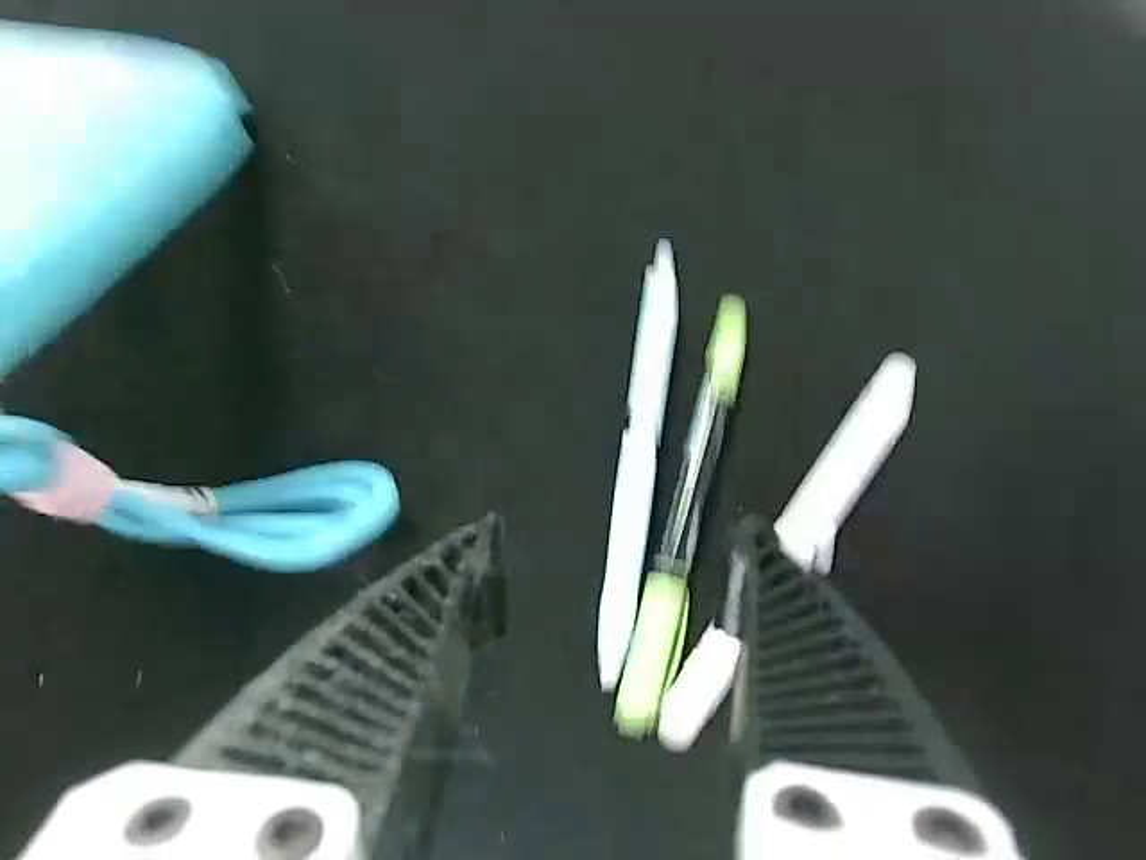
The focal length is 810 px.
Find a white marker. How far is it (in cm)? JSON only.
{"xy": [833, 473], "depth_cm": 25.0}
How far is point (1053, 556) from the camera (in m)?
0.25
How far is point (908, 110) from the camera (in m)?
0.29
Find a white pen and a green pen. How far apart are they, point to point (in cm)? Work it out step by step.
White pen: pixel (636, 450), depth ≈ 24.9 cm
Green pen: pixel (697, 466), depth ≈ 25.3 cm
Difference in the image plane ≈ 2.0 cm
Depth difference = 25.3 − 24.9 = 0.4 cm
Total distance = √(difference in the image plane² + depth difference²) = √(2.0² + 0.4²) = 2.0 cm
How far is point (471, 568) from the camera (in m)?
0.12
